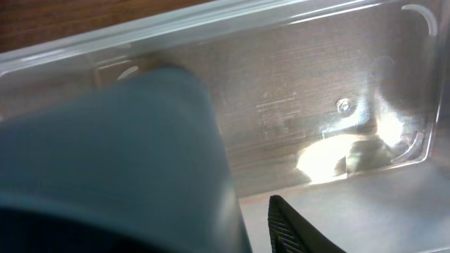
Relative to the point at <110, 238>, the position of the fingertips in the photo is higher.
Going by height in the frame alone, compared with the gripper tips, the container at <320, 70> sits higher.
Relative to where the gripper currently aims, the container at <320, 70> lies 0.082m right and 0.030m up.
